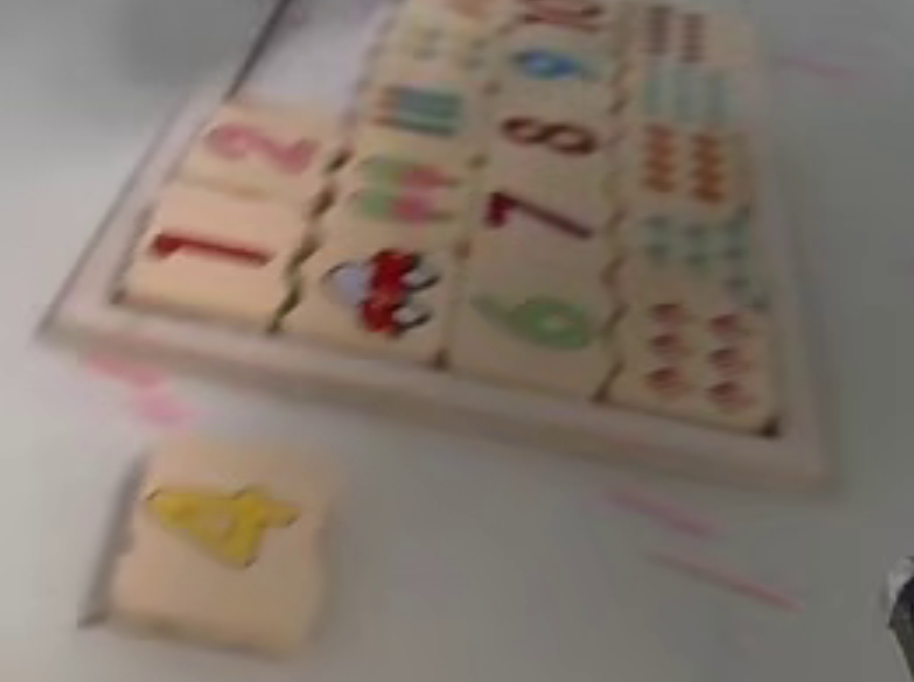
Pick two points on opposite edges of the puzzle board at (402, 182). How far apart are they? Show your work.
Physical size ~ 12.9 cm
Endpoints: (163, 135), (788, 260)
Size in pixels = sqrt((788 - 163)**2 + (260 - 135)**2) = 637 px
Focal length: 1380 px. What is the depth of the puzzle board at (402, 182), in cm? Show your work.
Depth = focal length * physical size / size in pixels = 1380 * 12.9 / 637 = 27.9 cm
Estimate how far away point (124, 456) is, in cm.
21.0
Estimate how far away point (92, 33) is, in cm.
32.4
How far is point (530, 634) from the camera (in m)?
0.19
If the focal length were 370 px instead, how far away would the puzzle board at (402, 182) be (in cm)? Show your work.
Depth = focal length * physical size / size in pixels = 370 * 12.9 / 637 = 7.5 cm
